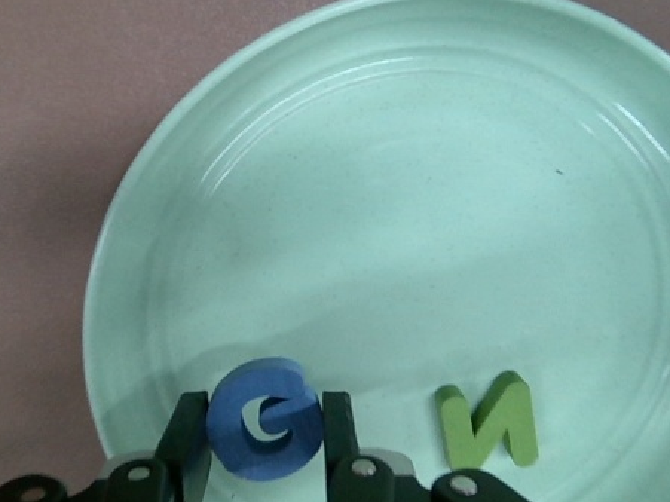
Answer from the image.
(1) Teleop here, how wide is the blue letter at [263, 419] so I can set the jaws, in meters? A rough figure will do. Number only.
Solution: 0.03
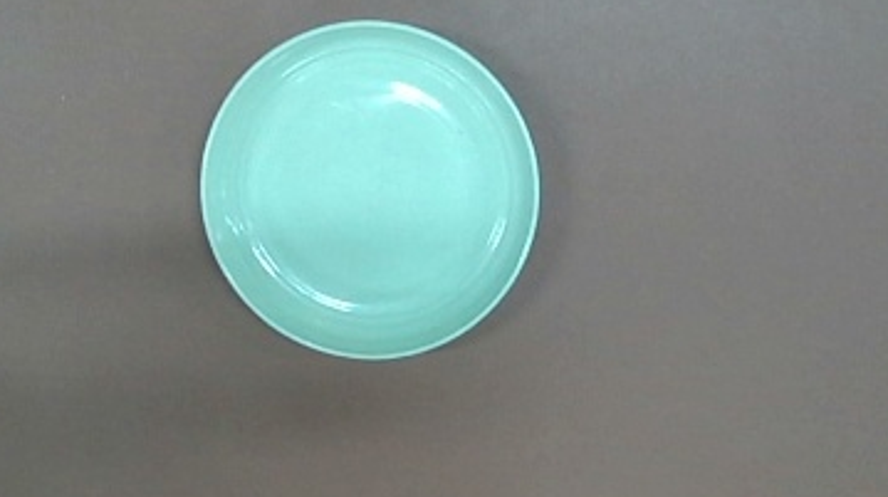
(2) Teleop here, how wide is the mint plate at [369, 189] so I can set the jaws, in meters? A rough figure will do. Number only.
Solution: 0.20
